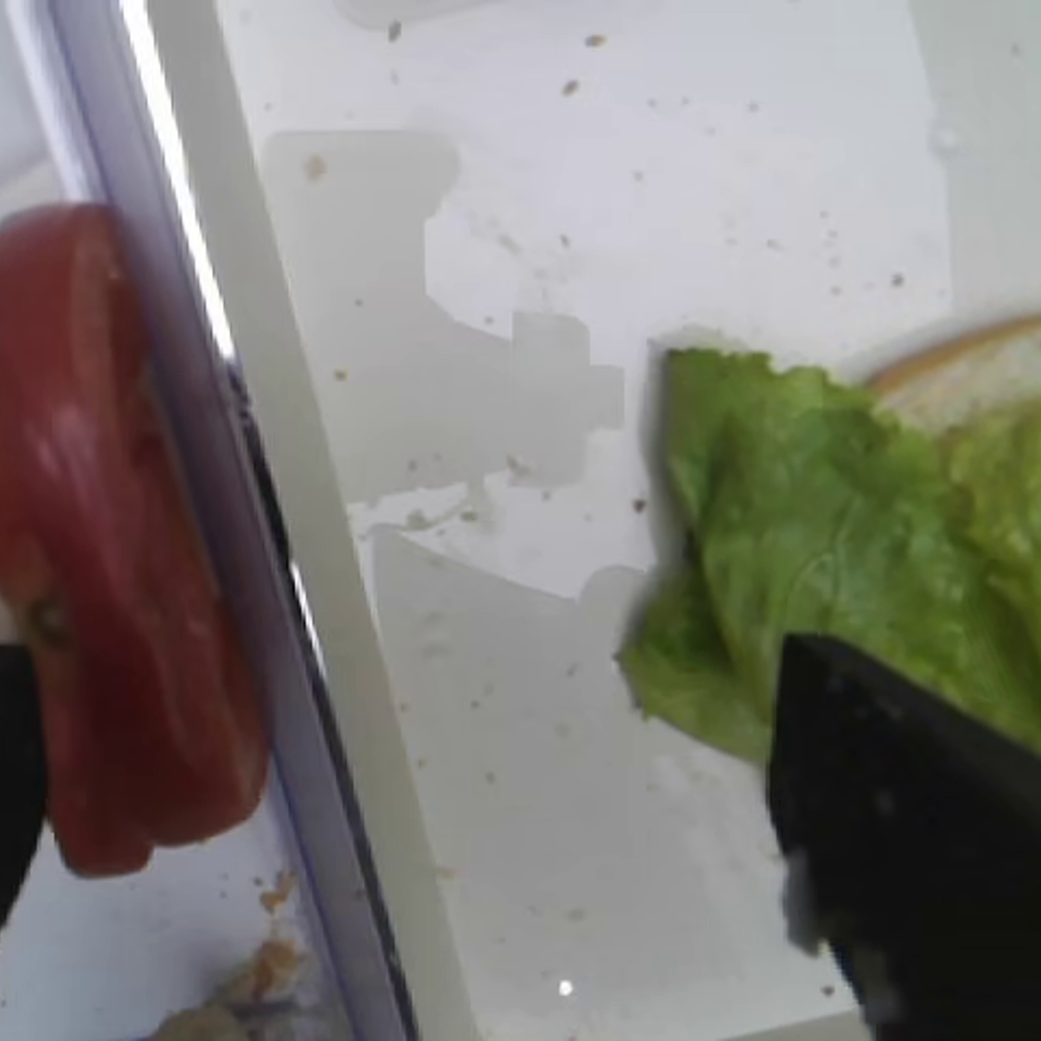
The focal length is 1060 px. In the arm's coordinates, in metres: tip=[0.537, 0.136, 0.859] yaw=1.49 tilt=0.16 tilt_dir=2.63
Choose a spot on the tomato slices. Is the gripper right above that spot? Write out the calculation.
Tomato slices: pixel (63, 621)
Where the gripper would land: (377, 529)
Gap right in the picture ≈ -0.044 m
Gap up in the picture ≈ 0.005 m, ignoring height (the point only appears below the landing spot because of the viewpoint)
Picture right, in the arm's axes = (cos(yaw), sin(yaw)) = (cos(1.49), sin(1.49)) = (0.081, 0.997)
Picture up, in the arm's axes = (-sin(yaw), cos(yaw)) = (-0.997, 0.081)
Move = gap right * picture right + gap up * picture up = -0.044 * (0.081, 0.997) + 0.005 * (-0.997, 0.081) = (-0.009, -0.043) m
New position = tip + move = (0.537, 0.136) + (-0.009, -0.043) = (0.528, 0.093) m
Length of the move = sqrt((-0.009)^2 + (-0.043)^2) = 0.044 m
Lined up (within 0.02 m)? 0.044 >= 0.02, so no
